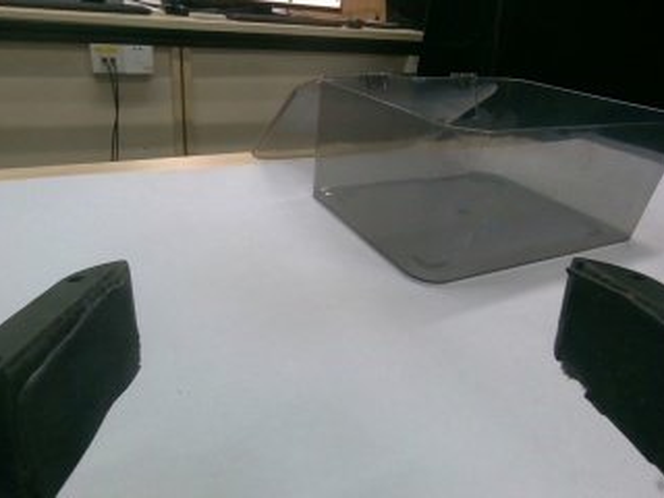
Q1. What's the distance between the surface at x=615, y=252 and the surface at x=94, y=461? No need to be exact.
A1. 15 inches

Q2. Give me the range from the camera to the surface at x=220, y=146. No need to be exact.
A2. 62 inches

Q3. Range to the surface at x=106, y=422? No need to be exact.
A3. 7 inches

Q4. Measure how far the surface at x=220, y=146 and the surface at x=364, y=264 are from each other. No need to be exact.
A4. 55 inches

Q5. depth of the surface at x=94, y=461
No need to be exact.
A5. 6 inches

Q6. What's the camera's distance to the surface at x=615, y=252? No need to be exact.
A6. 14 inches

